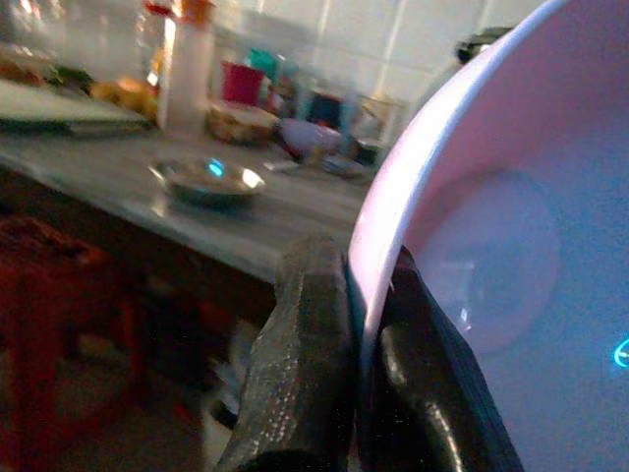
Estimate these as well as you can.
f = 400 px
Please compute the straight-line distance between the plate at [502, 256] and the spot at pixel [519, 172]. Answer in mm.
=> 27 mm
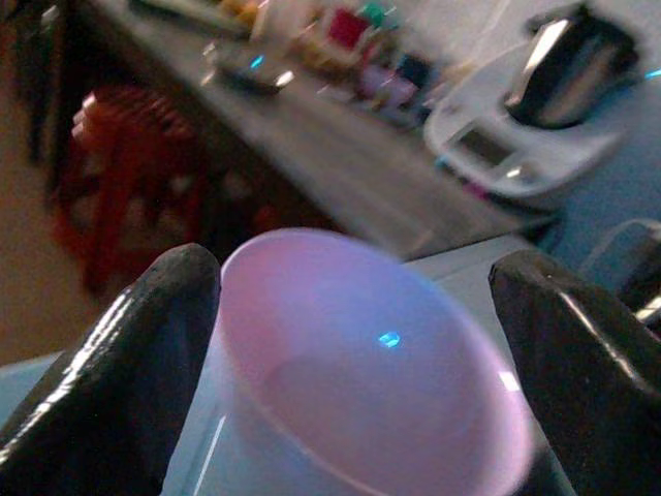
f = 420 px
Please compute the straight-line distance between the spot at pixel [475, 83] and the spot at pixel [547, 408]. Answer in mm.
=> 858 mm
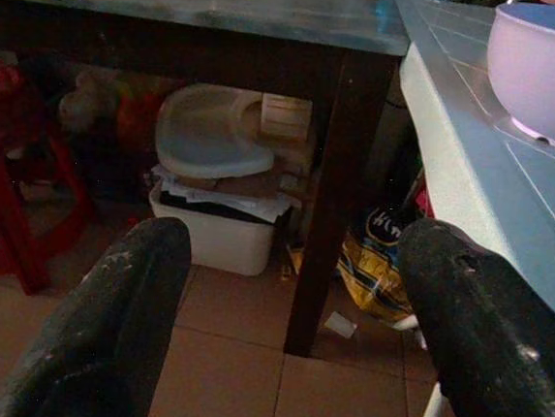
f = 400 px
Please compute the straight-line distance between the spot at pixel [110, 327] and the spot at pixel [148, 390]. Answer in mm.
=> 18 mm
